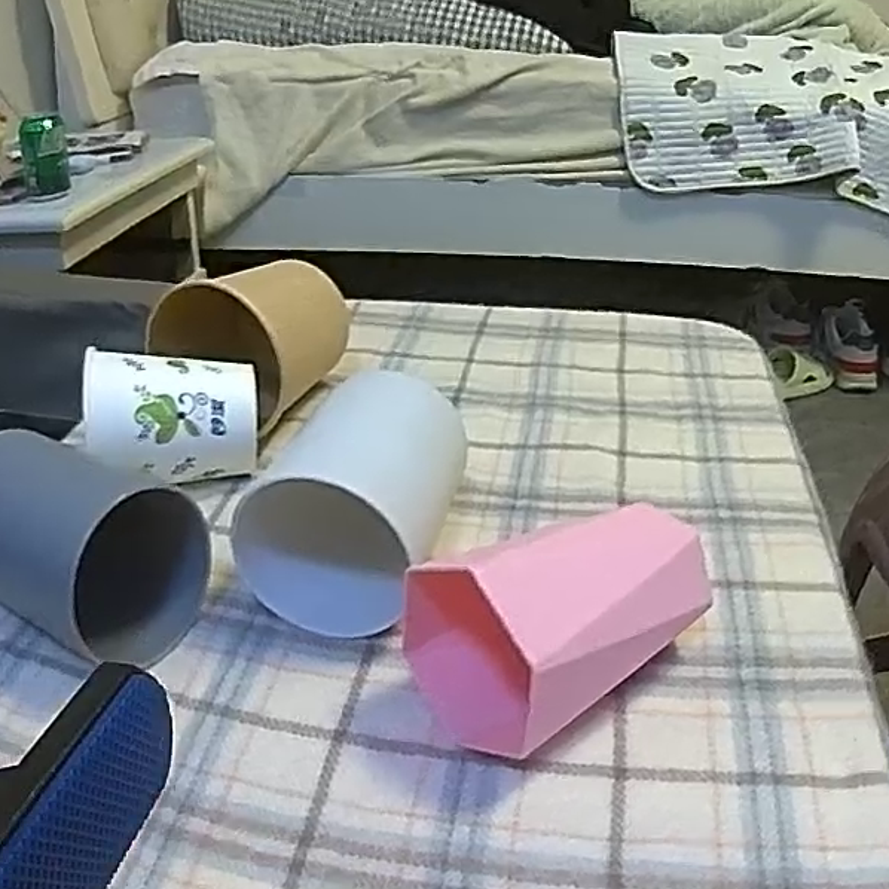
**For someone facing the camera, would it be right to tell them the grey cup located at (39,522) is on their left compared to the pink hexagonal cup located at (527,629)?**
no

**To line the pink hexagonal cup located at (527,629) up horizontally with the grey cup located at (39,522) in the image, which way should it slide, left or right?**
left

